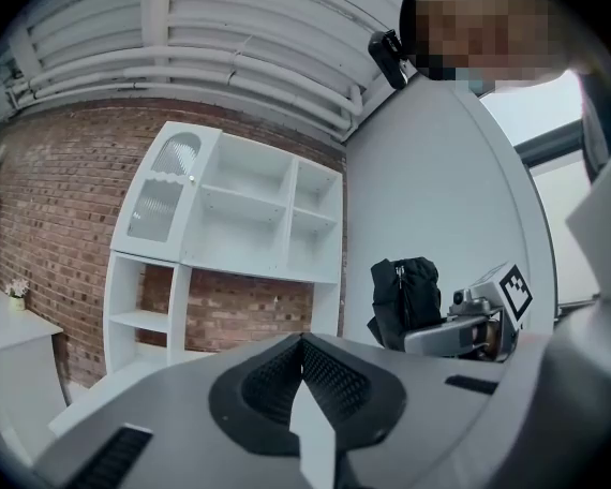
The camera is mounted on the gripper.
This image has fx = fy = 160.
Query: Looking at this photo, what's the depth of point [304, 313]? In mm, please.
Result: 993
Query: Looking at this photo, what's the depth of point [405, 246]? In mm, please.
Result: 821
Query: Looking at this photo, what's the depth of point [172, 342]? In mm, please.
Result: 422
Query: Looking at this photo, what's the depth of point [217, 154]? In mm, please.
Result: 708
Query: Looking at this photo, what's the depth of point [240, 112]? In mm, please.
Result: 1085
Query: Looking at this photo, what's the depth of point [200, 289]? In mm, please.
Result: 750
